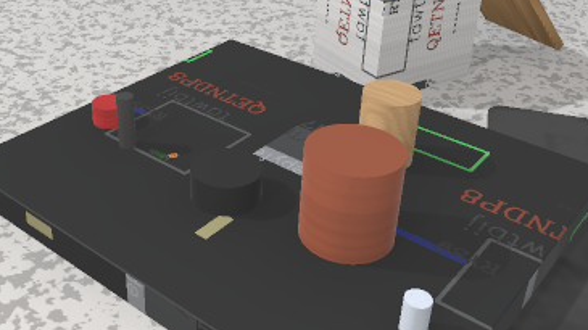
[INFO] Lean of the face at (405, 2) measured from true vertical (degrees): 0°
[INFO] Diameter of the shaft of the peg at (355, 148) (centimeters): 3 centimeters
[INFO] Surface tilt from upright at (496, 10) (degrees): 44°
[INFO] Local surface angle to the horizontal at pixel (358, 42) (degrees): 90°
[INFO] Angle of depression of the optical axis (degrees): 33°
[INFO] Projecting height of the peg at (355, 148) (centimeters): 4 centimeters
